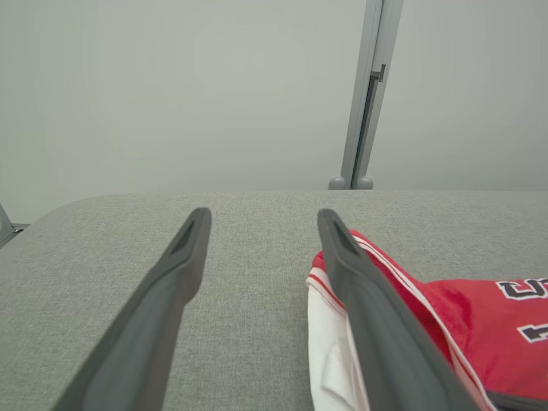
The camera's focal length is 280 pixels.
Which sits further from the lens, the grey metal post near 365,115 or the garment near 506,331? the grey metal post
